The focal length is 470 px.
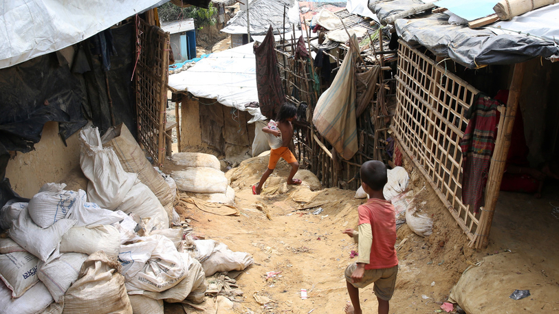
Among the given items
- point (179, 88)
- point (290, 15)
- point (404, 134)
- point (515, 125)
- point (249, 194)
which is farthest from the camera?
point (290, 15)

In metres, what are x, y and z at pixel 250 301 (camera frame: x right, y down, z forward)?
(-0.24, 1.22, 3.99)

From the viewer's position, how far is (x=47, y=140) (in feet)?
14.1

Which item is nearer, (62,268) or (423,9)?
(62,268)

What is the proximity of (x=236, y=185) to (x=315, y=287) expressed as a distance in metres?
4.68

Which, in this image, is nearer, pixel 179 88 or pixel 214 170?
pixel 214 170

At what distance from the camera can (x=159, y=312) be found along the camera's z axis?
343 cm

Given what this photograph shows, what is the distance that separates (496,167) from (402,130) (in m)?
2.35

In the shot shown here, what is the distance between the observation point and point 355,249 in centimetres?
504

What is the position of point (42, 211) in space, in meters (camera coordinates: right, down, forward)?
(-1.75, 0.41, 3.47)

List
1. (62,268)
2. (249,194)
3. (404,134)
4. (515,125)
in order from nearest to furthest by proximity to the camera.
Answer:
(62,268) < (515,125) < (404,134) < (249,194)

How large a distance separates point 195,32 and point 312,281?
22.9 meters

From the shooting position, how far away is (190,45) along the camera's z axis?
24.2 metres

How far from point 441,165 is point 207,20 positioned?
23.1 metres

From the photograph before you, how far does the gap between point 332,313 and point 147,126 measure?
3.21 m

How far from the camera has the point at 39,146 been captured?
4170 millimetres

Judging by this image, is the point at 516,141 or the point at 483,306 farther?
the point at 516,141

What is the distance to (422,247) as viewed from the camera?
4.56m

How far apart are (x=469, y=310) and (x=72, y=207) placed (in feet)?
10.1

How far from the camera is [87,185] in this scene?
4395 mm

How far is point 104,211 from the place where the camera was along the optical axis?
148 inches

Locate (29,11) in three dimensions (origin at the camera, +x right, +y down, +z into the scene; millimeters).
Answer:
(-1413, -823, 2638)

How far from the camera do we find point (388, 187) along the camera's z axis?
5614 millimetres
